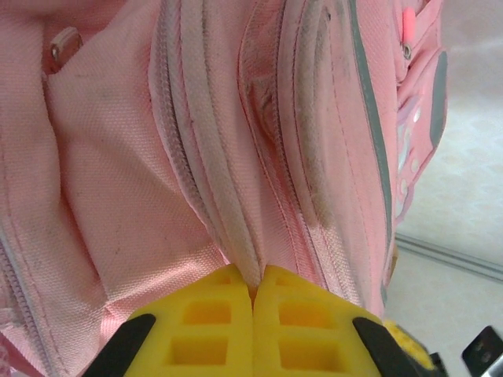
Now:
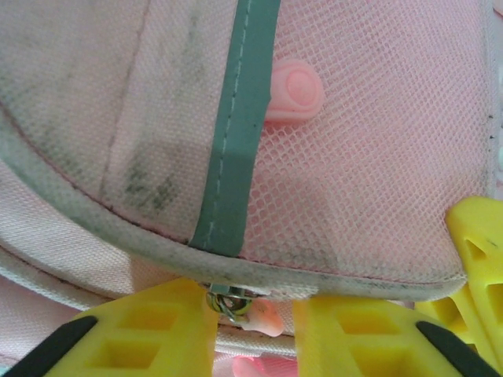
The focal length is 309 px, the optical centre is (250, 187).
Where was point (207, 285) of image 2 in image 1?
on the gripper
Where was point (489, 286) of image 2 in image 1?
out of view
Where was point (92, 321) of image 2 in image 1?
on the gripper
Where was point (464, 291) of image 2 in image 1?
out of view
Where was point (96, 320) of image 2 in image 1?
on the gripper
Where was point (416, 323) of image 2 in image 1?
on the gripper
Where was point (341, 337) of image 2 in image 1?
on the gripper
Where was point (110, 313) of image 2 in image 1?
on the gripper
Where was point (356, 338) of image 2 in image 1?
on the gripper
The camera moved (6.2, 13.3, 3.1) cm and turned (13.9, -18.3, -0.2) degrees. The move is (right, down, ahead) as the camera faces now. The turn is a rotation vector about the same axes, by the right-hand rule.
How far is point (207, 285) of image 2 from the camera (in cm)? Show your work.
Same point in image 1: it moves with the camera, so can't triangulate
Depth by eye ≈ 7.1 cm
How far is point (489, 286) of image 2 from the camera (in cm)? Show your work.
Same point in image 1: out of view, so can't triangulate
Depth by eye ≈ 8.3 cm
